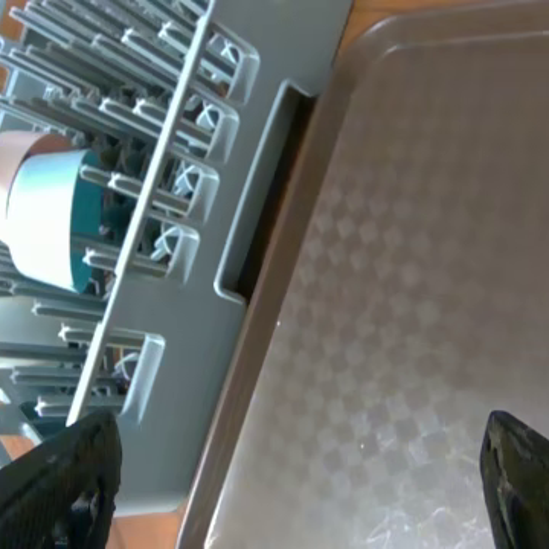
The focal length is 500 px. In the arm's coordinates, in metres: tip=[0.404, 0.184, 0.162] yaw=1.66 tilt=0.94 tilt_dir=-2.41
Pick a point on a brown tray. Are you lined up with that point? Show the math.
Brown tray: at (528, 260)
Where the gripper would land, going straight down: (536, 431)
Gap right in the picture ≈ 0.005 m
Gap up in the picture ≈ 0.079 m
Picture right, in the arm's axes = (cos(yaw), sin(yaw)) = (cos(1.66), sin(1.66)) = (-0.089, 0.996)
Picture up, in the arm's axes = (-sin(yaw), cos(yaw)) = (-0.996, -0.089)
Move = gap right × picture right + gap up × picture up = 0.005 × (-0.089, 0.996) + 0.079 × (-0.996, -0.089) = (-0.079, -0.002) m
Target = tip + move = (0.404, 0.184) + (-0.079, -0.002) = (0.325, 0.182) m
Length of the move = √((-0.079)² + (-0.002)²) = 0.079 m
Lined up (within 0.02 m)? 0.079 ≥ 0.02, so no
